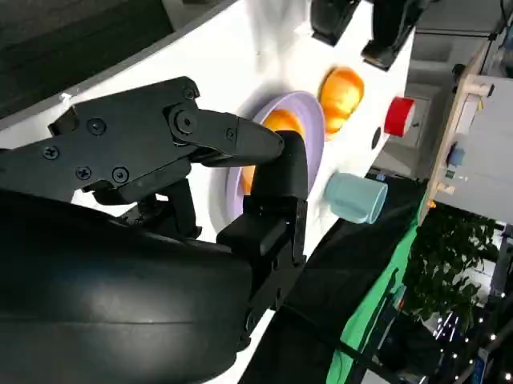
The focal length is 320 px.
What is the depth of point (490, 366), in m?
3.627
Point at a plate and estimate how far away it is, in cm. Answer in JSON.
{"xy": [309, 108], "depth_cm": 38.4}
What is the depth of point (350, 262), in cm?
103.0
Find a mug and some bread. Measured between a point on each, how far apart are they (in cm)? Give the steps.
Mug: pixel (357, 199), depth ≈ 55.2 cm
Bread: pixel (276, 122), depth ≈ 31.9 cm
Difference across the image ≈ 17.6 cm
Depth difference = 55.2 - 31.9 = 23.3 cm
Straight-line distance = √(difference across the image² + depth difference²) = √(17.6² + 23.3²) = 29.2 cm
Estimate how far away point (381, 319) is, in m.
1.355
